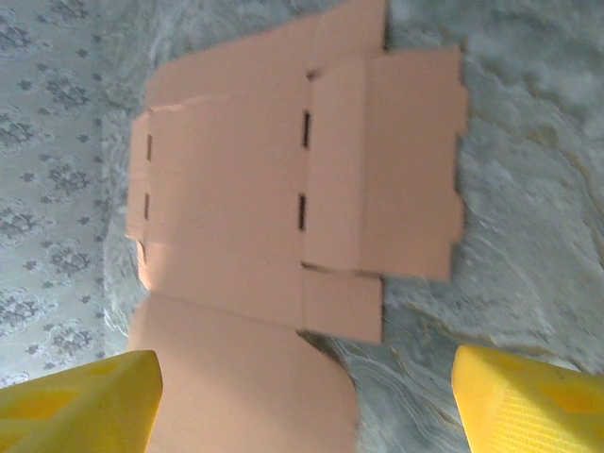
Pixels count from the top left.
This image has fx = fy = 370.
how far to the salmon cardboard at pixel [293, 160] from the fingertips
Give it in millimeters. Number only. 138
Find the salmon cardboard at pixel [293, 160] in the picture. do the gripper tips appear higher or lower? lower
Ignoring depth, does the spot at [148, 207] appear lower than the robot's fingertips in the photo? no
